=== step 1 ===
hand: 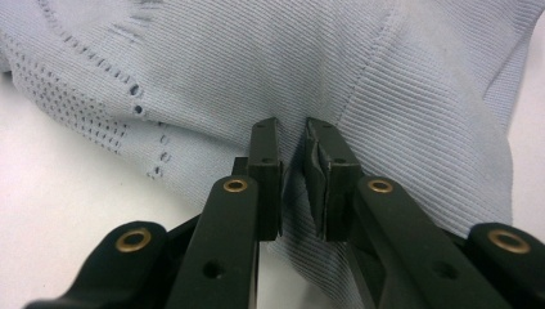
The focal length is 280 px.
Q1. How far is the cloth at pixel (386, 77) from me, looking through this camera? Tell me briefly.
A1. Depth: 9.5 centimeters.

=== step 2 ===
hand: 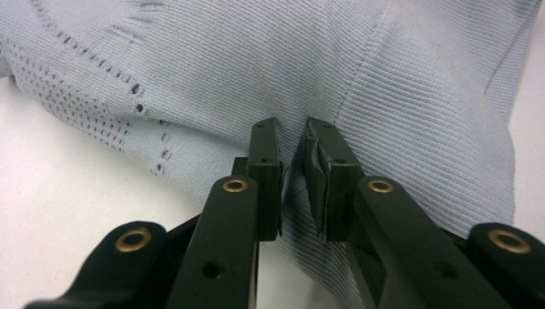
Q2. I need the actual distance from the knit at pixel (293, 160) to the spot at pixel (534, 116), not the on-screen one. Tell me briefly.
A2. Looks like 10.1 centimeters.

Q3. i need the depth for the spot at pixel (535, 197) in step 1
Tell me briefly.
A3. Its depth is about 10.3 centimeters.

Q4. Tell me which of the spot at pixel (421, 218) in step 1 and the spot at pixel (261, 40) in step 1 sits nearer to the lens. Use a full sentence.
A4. The nearer one is the spot at pixel (421, 218) in step 1.

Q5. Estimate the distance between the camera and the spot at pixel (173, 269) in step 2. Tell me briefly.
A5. Estimated at 6.5 centimeters.

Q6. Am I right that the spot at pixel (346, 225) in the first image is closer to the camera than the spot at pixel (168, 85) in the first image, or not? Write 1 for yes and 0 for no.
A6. 1

